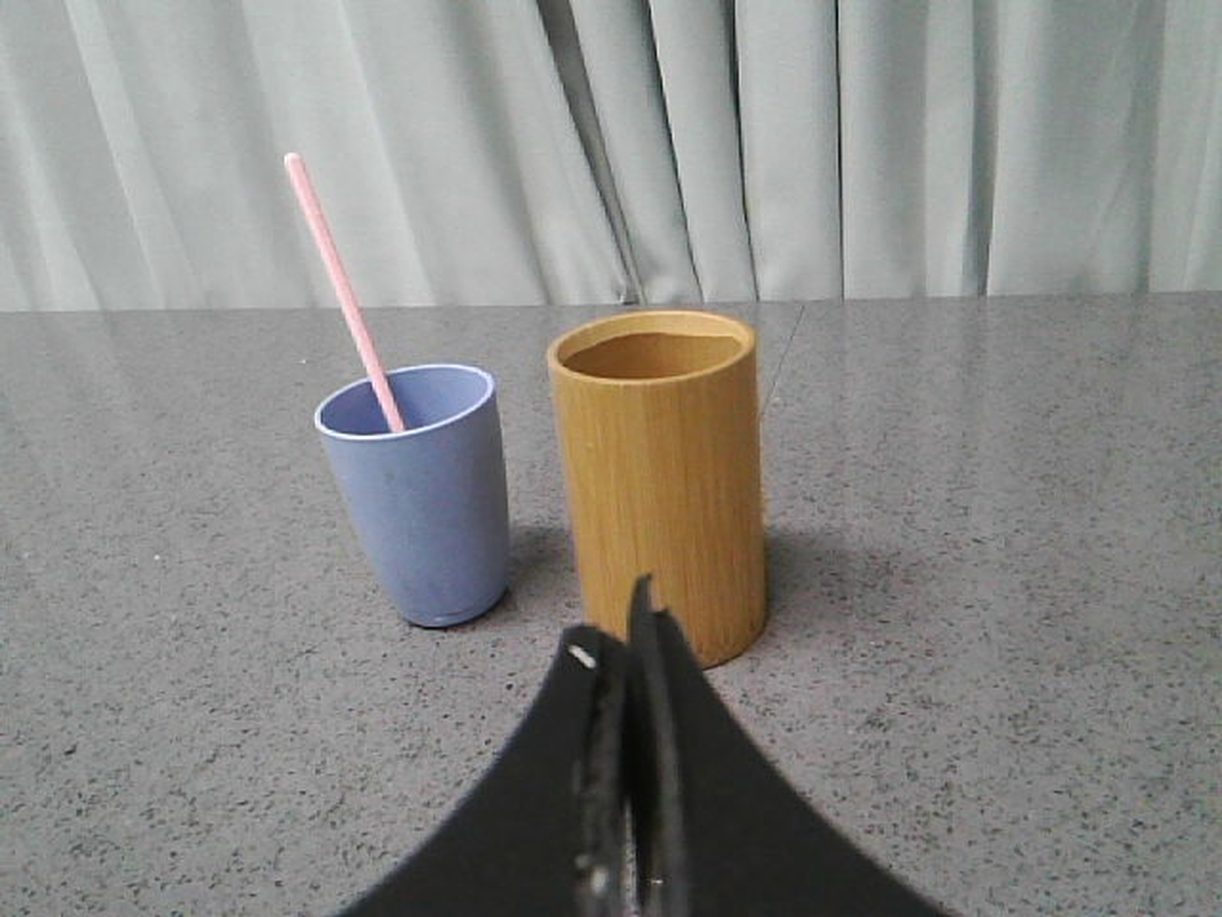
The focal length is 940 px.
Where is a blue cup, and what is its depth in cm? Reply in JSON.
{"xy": [422, 488], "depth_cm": 39.1}
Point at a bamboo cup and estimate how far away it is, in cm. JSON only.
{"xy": [655, 402], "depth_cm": 33.5}
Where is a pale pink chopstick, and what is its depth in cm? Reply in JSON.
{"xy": [329, 253], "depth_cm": 44.5}
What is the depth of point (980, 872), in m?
0.290
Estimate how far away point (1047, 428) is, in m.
0.541
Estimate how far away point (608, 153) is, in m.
0.783
